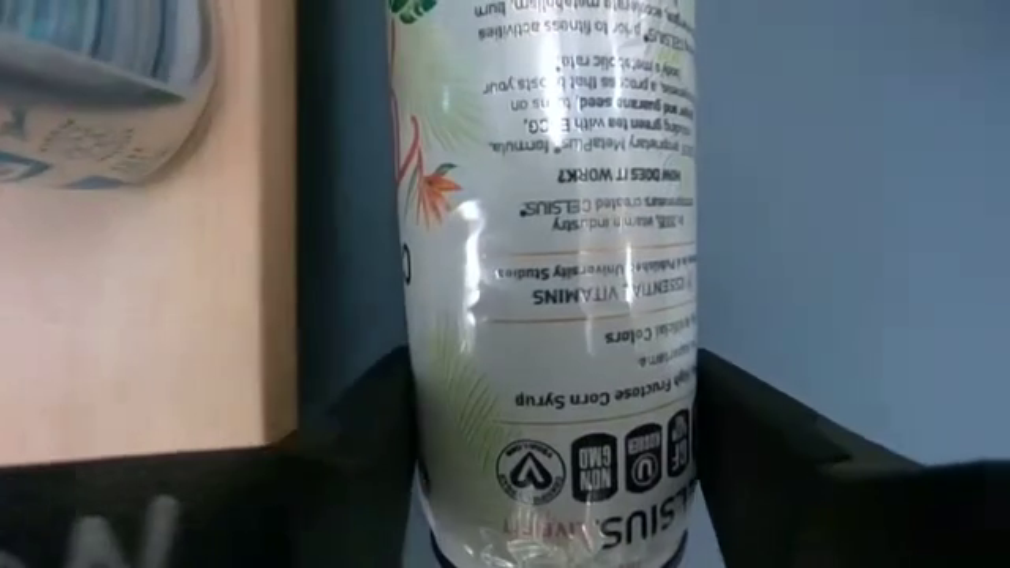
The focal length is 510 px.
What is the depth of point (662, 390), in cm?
8.1
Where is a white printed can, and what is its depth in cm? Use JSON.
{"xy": [542, 104], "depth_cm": 7.3}
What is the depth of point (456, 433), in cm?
8.1
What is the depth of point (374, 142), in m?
0.125
